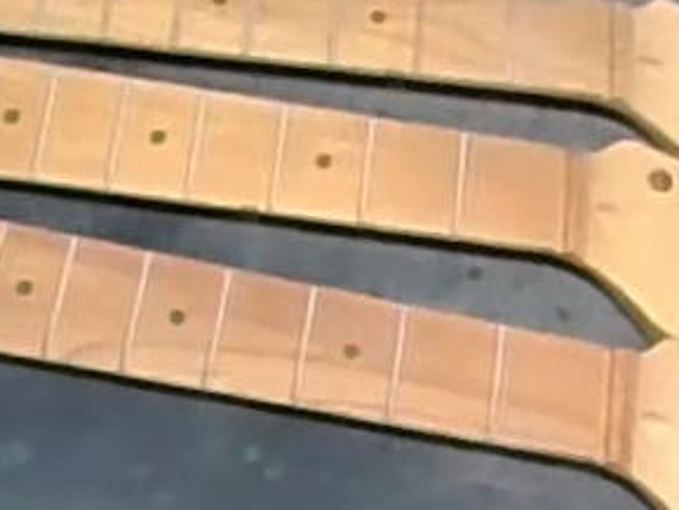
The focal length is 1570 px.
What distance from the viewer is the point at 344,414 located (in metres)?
0.537

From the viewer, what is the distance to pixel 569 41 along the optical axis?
1.992ft

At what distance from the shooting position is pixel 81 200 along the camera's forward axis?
0.579 m

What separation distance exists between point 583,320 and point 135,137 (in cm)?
17.8

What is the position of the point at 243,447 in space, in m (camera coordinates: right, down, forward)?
(-0.034, 0.068, 0.551)

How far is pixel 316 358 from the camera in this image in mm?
541

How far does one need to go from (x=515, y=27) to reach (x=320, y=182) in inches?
3.98

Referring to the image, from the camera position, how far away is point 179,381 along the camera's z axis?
0.535 metres

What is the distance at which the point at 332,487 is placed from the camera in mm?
548

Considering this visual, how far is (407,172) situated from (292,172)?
4.2 centimetres

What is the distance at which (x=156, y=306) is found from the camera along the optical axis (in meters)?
0.543

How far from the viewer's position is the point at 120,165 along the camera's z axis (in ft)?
1.849

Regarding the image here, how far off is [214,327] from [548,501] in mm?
131

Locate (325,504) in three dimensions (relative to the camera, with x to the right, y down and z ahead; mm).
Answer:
(-5, 86, 545)

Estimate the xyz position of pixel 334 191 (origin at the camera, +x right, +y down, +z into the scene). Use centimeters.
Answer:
(-0.2, -2.3, 57.1)

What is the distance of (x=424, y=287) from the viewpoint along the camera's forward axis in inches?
23.11

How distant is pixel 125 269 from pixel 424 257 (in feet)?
0.371
